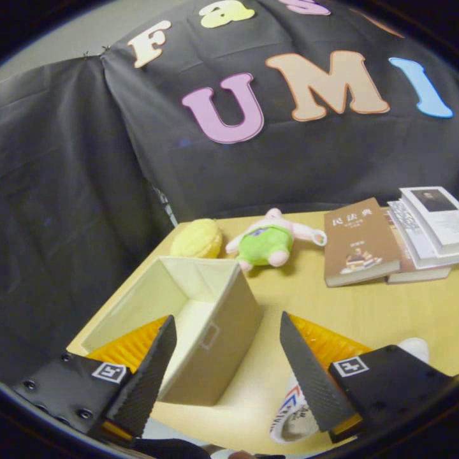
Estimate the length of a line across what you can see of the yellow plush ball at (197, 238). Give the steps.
Actual span ≈ 14.4 cm
Edge pixels: (175, 238), (222, 238)
Apparent span = 222 - 175 = 47 px
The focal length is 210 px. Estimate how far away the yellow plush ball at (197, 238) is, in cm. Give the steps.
Distance from the camera = focal length × actual span / apparent span = 210 × 14.4 / 47 = 64.3 cm
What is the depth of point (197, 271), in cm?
38.0
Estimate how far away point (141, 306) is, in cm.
37.3
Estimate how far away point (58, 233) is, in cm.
60.1
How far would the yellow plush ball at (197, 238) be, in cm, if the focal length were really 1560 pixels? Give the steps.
Distance from the camera = focal length × actual span / apparent span = 1560 × 14.4 / 47 = 478.0 cm
